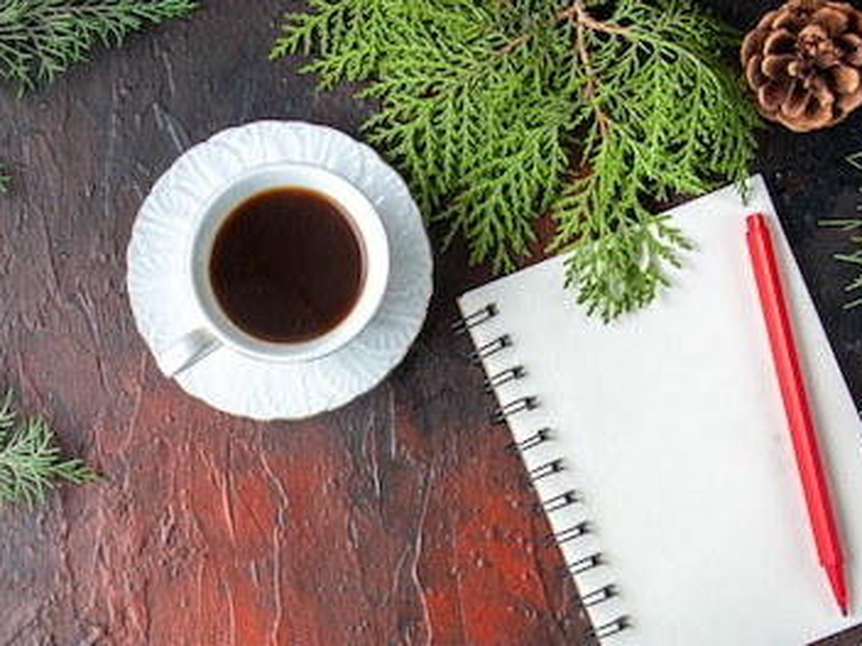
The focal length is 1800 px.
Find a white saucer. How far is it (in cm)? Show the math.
Position in the image: (251, 373)
Opposite edges: (165, 172), (390, 370)
Span in the image = √((390 - 165)² + (370 - 172)²) = 300 px
True span ≈ 10.5 cm
Depth = focal length · true span / span in the image = 1800 · 10.5 / 300 = 63.0 cm
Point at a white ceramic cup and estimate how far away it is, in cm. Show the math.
Position in the image: (209, 294)
Opposite edges: (160, 363), (368, 199)
Span in the image = √((368 - 160)² + (363 - 199)²) = 265 px
True span ≈ 9.0 cm
Depth = focal length · true span / span in the image = 1800 · 9.0 / 265 = 61.1 cm
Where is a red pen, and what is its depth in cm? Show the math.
Position in the image: (797, 404)
Opposite edges: (753, 214), (846, 610)
Span in the image = √((846 - 753)² + (610 - 214)²) = 407 px
True span ≈ 14.5 cm
Depth = focal length · true span / span in the image = 1800 · 14.5 / 407 = 64.1 cm
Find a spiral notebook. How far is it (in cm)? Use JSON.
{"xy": [689, 461], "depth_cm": 64.9}
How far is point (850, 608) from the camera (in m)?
0.65
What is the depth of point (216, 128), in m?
0.65
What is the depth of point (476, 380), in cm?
65.1
